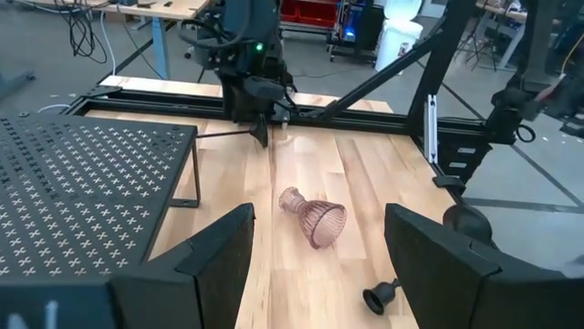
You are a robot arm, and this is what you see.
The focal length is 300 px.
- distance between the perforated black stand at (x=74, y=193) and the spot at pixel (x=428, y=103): 646mm
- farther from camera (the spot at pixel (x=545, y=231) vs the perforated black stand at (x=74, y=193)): The spot at pixel (x=545, y=231)
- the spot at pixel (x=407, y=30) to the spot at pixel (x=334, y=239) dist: 3488mm
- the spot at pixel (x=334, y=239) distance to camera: 415mm
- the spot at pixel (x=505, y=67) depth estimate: 4249mm
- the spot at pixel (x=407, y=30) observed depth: 3263mm
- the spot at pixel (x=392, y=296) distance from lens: 349mm
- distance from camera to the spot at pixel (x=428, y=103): 648mm
